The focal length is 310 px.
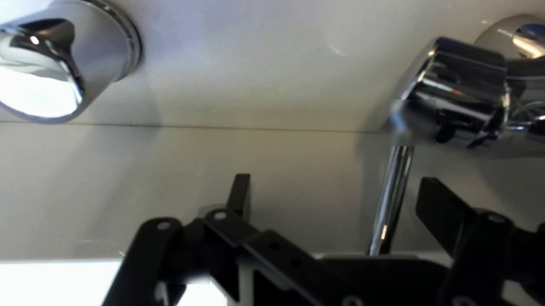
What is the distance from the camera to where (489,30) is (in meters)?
0.185

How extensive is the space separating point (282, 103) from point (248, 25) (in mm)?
52

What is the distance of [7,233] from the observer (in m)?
0.140

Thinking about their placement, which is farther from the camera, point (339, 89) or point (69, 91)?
point (339, 89)

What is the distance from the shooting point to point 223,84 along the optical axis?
0.192 m

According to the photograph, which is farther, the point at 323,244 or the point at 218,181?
the point at 218,181

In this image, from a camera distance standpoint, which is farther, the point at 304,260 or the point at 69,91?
the point at 69,91

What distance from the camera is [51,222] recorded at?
0.479 ft

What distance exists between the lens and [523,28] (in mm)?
178

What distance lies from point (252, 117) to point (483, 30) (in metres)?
0.149

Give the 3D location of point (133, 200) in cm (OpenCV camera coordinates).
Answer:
(-7.2, 2.4, 15.9)

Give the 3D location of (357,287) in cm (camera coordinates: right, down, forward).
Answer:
(2.0, 3.2, 7.4)

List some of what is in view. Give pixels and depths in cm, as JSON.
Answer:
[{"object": "short chrome cylinder", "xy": [98, 51], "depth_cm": 14.0}, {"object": "chrome knob", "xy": [460, 92], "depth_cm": 12.7}, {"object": "faucet handle", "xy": [392, 201], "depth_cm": 14.5}]

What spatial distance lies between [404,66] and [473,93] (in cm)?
7.4

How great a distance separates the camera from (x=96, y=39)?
14.2 cm

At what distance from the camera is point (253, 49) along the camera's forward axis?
180 mm

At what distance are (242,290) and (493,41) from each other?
0.196m

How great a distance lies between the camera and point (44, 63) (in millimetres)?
122
